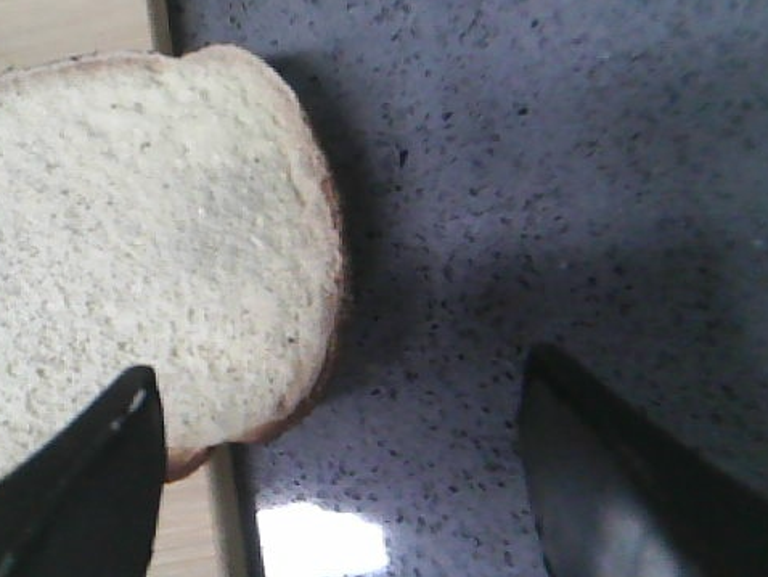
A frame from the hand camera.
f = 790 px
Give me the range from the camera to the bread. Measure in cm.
Approx. 20.0cm.
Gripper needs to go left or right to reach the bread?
Left.
